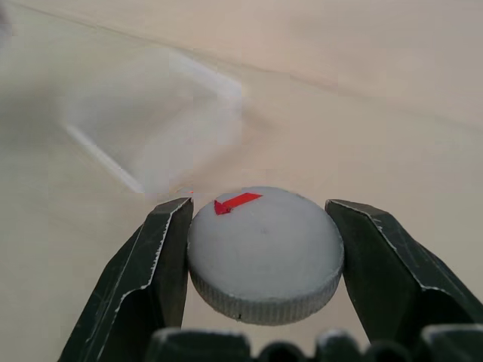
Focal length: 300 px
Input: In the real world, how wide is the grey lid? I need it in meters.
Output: 0.043 meters
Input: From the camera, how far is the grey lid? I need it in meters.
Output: 0.077 meters
